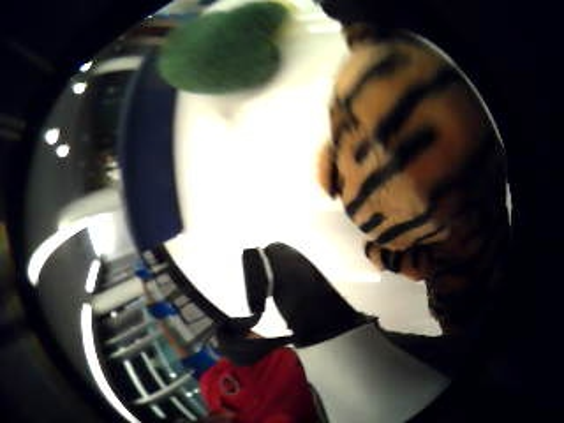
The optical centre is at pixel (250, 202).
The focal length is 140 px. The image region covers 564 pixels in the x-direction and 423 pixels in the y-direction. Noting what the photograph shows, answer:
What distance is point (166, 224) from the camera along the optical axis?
20.8 centimetres

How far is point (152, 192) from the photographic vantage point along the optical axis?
185mm

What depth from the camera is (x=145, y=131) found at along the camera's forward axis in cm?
16.1

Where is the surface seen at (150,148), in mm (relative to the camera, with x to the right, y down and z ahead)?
(-154, -84, 173)

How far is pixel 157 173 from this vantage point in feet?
0.619

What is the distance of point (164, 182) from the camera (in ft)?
0.659

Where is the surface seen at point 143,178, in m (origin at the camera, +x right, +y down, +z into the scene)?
(-0.160, -0.036, 0.170)

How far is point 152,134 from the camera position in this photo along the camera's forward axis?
0.171 m

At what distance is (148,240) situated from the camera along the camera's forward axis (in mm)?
181

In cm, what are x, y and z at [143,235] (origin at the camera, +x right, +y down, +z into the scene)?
(-16.5, 5.0, 17.3)

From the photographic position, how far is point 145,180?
0.173 m

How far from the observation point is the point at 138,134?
0.499ft
